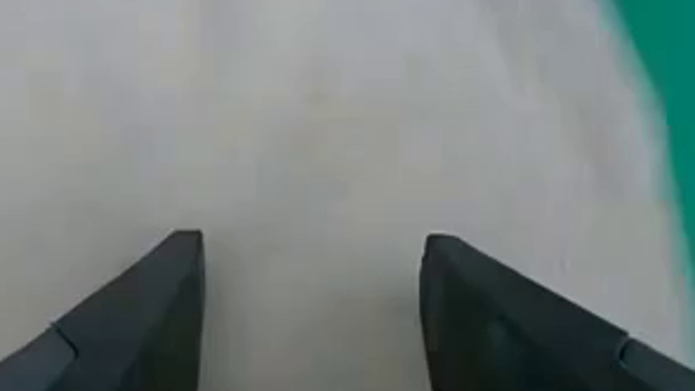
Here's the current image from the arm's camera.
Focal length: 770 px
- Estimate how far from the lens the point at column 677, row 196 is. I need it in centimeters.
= 15.5
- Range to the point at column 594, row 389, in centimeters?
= 6.8
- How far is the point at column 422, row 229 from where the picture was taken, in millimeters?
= 139
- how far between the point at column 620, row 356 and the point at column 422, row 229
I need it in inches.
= 2.6
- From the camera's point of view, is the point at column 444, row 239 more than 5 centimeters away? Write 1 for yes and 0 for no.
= 1
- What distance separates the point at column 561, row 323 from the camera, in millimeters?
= 81
